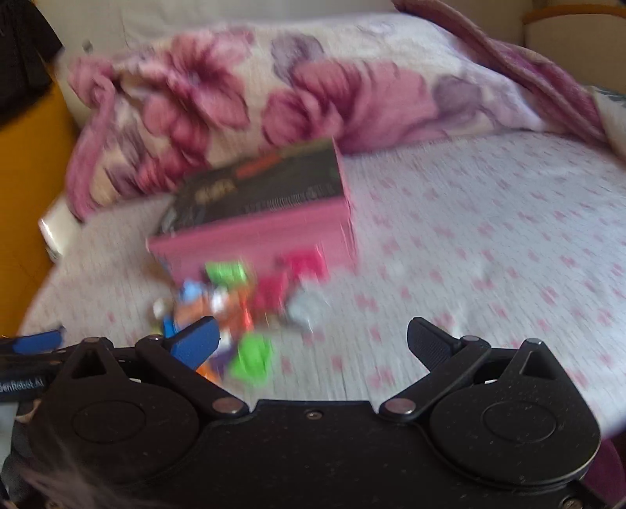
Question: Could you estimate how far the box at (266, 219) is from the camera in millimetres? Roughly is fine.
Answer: Around 349 mm.

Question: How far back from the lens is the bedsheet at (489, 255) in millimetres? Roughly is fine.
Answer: Around 345 mm.

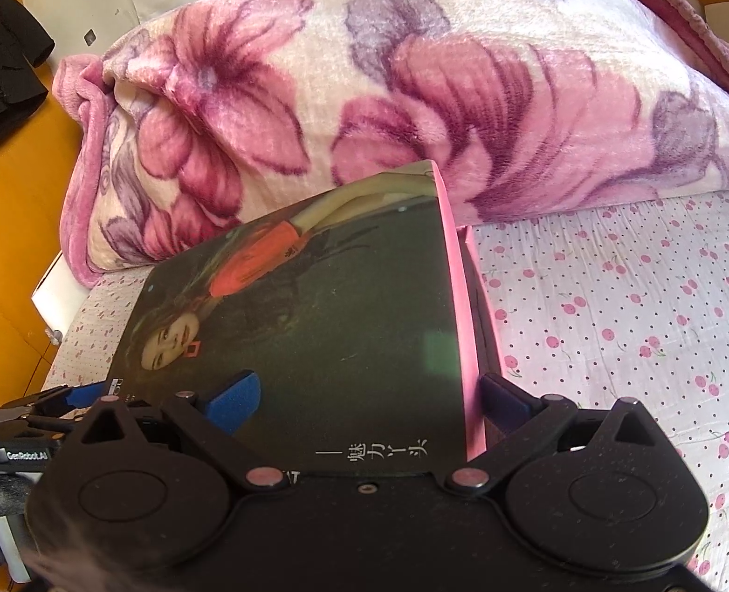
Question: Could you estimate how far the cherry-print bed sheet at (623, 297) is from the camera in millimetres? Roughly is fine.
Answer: Around 279 mm.

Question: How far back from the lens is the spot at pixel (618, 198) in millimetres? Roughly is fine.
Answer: Around 332 mm.

